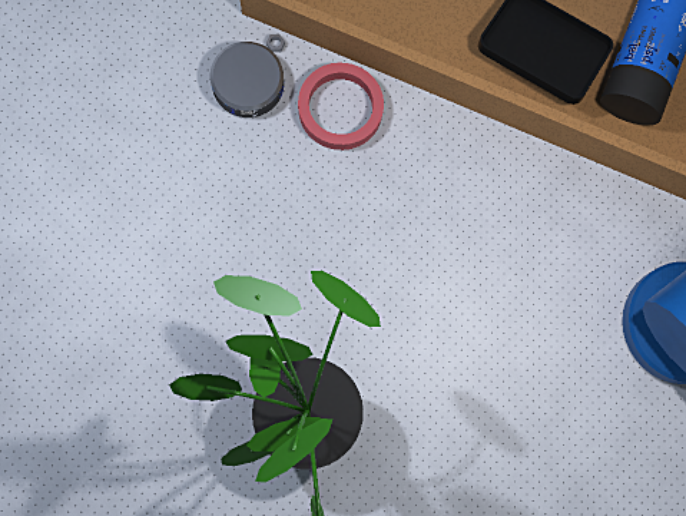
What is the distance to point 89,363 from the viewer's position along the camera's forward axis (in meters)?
1.261

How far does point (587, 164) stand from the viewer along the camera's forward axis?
1320 mm

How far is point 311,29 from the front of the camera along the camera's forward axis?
129.5cm

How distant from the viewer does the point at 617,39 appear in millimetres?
1348

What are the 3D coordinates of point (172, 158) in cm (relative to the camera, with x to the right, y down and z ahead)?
(-19.8, -11.7, 130.7)

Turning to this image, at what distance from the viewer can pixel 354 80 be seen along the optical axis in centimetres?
132.5

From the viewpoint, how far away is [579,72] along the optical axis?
4.252ft

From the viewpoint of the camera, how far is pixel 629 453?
125.8cm

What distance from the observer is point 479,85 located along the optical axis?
1.256m

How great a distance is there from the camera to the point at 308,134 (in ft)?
4.298
